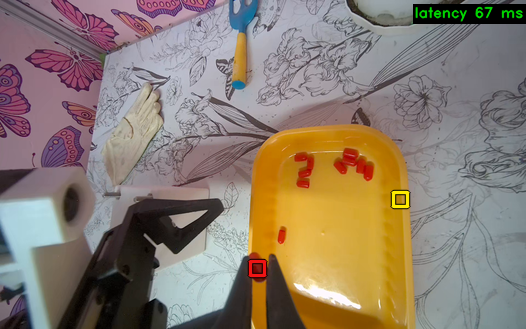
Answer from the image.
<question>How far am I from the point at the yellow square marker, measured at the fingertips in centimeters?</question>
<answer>16.0</answer>
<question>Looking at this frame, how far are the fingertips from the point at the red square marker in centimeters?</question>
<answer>1.1</answer>
